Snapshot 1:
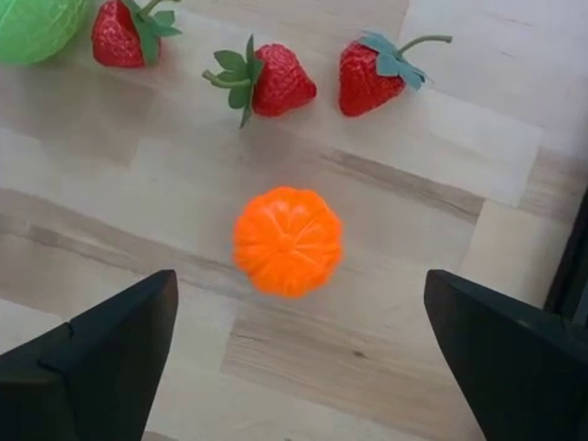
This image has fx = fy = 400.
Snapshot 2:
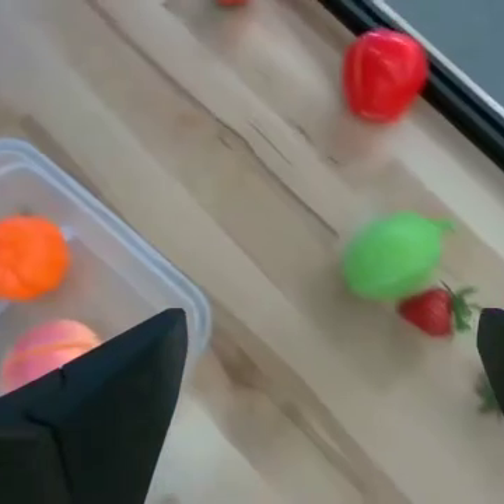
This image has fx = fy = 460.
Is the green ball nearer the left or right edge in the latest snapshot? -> Right
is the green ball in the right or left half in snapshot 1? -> Left
